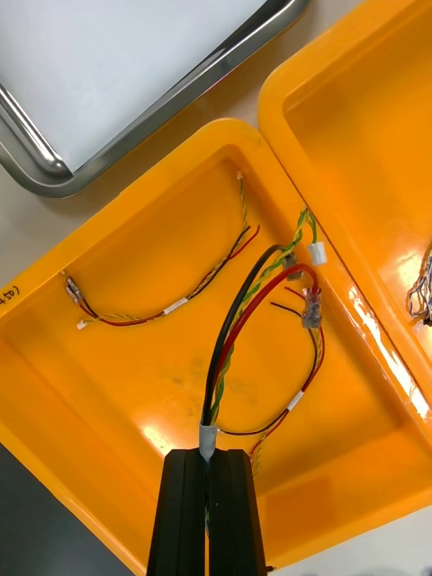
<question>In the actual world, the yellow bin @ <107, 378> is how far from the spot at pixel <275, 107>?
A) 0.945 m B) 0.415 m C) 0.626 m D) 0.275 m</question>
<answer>D</answer>
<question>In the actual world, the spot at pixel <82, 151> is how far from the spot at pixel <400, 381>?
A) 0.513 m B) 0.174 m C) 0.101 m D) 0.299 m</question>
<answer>D</answer>
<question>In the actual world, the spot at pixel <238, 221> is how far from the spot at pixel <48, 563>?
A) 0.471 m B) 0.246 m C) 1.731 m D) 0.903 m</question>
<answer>A</answer>
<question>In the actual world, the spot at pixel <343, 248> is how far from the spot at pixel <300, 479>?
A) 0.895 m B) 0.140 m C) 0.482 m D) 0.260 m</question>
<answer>D</answer>
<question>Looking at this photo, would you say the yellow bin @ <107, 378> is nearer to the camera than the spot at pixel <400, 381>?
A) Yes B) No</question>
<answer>B</answer>
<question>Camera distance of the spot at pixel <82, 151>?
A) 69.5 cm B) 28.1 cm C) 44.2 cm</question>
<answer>B</answer>
